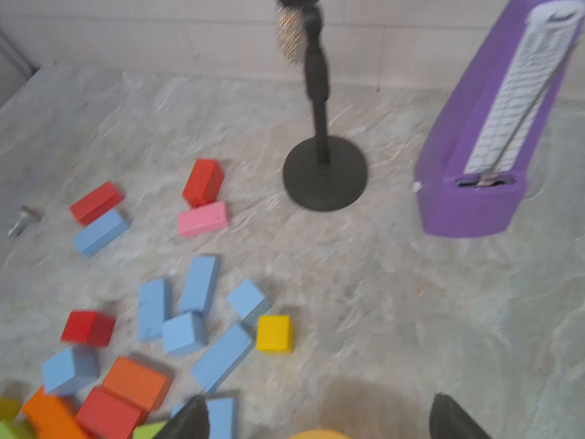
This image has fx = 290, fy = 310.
Robot, is the blue brick at (71, 369) under 60 cm from your finger tips?
(a) No
(b) Yes
=> (b)
How far must I push the gripper forward so the fingertips line up with the blue block at (108, 226)?
(a) 49.0 cm
(b) 28.5 cm
=> (b)
Left or right: which way must the jaws travel to line up with the blue block at (108, 226)?
(a) left
(b) right
=> (a)
